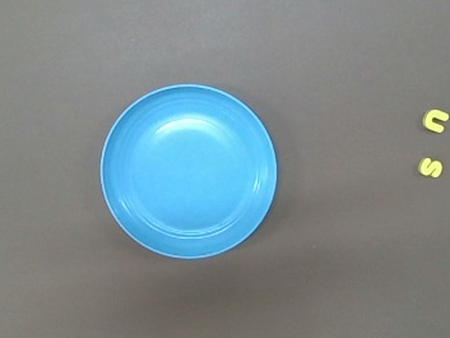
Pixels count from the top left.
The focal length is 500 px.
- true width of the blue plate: 20 centimeters
